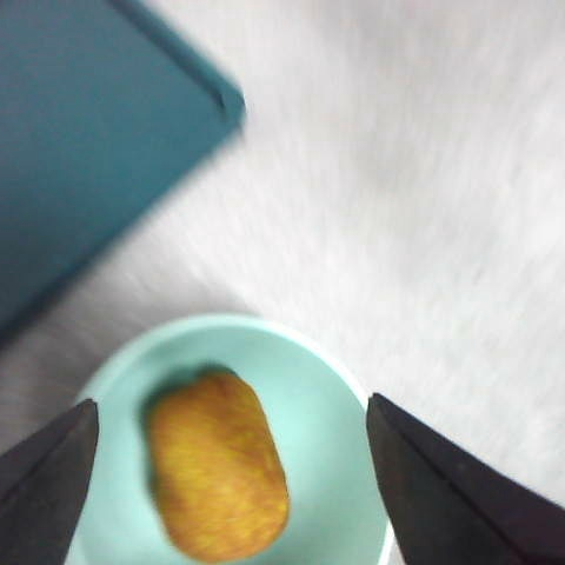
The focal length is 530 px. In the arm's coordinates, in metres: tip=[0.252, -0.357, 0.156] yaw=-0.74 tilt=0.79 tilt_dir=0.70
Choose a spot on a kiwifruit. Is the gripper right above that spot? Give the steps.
Kiwifruit: pixel (217, 465)
Going straight down, the gripper lands at: (210, 456)
Offset right in the image: about 0.003 m
Offset up in the image: about -0.003 m
Image right, in the arm's axes = (cos(yaw), sin(yaw)) = (cos(-0.74), sin(-0.74)) = (0.738, -0.674)
Image up, in the arm's axes = (-sin(yaw), cos(yaw)) = (0.674, 0.738)
Move = offset right * image right + offset up * image up = 0.003 * (0.738, -0.674) + (-0.003) * (0.674, 0.738) = (0.000, -0.004) m
New position = tip + move = (0.252, -0.357) + (0.000, -0.004) = (0.252, -0.361) m
Length of the move = sqrt(0.000^2 + (-0.004)^2) = 0.004 m
Lined up (within 0.02 m)? 0.004 < 0.02, so yes
